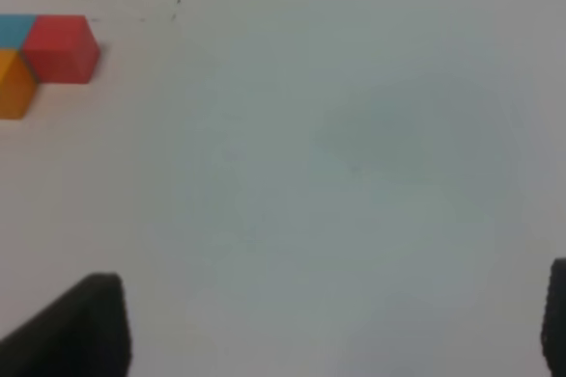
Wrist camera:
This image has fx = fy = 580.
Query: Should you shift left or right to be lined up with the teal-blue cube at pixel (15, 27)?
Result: Going by the photo, left.
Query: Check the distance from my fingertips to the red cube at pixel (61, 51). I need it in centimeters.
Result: Around 37 centimetres, I'd say.
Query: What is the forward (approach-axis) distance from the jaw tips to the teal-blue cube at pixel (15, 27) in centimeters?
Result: Close to 34 centimetres.
